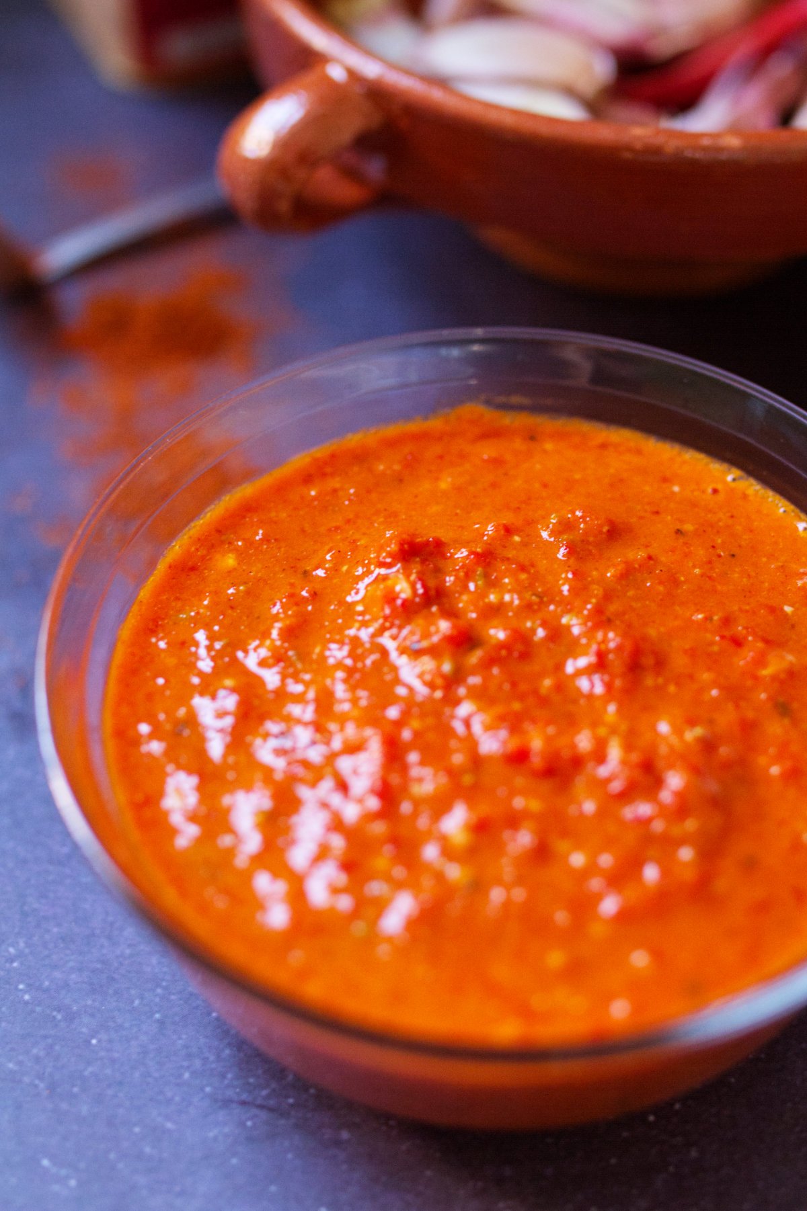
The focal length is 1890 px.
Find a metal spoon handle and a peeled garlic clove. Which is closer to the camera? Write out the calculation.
Metal spoon handle: at (128, 229), depth ~ 36.2 cm
Peeled garlic clove: at (515, 56), depth ~ 32.0 cm
Compare the depths: 32.0 < 36.2
Closer to the camera: peeled garlic clove
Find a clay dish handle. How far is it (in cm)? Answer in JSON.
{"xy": [299, 152], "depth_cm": 29.9}
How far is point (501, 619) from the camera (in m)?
0.262
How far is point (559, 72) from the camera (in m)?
0.318
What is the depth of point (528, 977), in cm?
23.4
